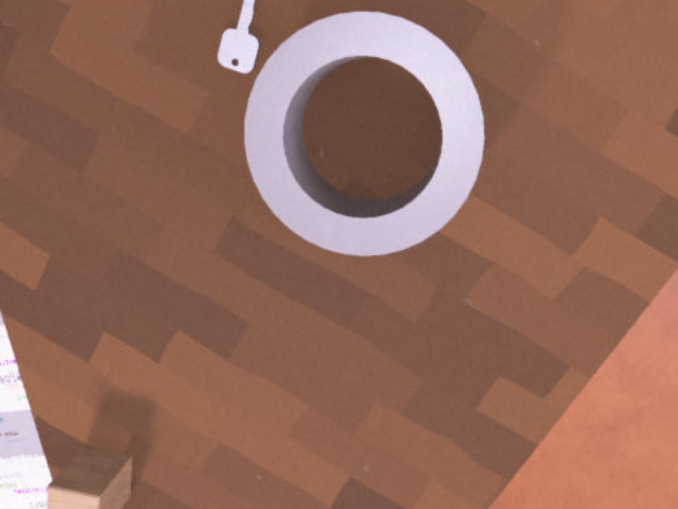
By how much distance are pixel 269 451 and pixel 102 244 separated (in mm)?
163

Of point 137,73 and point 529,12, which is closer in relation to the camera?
point 529,12

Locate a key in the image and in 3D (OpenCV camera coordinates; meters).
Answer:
[241, 36], at (-0.051, -0.114, 0.364)

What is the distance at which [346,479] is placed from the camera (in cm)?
42.9

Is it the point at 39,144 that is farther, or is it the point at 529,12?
the point at 39,144

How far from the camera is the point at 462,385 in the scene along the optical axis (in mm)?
401

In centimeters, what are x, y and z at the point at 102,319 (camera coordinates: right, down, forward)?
(-14.4, 4.0, 42.4)

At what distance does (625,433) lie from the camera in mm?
1032

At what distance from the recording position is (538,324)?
0.385 meters

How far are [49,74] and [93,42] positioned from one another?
0.033m

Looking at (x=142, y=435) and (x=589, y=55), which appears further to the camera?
(x=142, y=435)

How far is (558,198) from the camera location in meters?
0.365

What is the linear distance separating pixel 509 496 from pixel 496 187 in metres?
0.855

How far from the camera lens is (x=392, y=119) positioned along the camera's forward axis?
14.46 inches

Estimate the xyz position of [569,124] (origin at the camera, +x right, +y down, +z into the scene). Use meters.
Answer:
(0.120, -0.067, 0.355)

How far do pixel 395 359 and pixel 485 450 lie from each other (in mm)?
79

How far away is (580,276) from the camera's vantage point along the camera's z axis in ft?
1.228

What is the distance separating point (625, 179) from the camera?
1.173ft

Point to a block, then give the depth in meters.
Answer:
(88, 492), 0.406 meters
